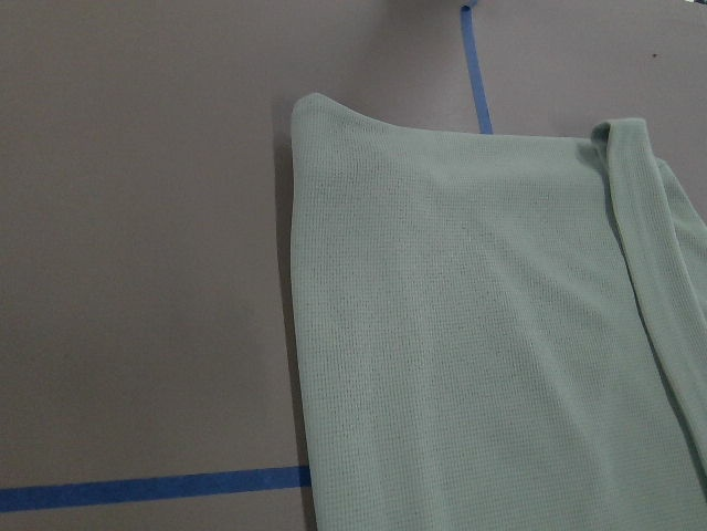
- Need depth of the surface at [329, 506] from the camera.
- 26 centimeters.
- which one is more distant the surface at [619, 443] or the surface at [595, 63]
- The surface at [595, 63].
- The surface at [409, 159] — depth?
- 35 centimeters.
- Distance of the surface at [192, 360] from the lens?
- 27 centimeters.
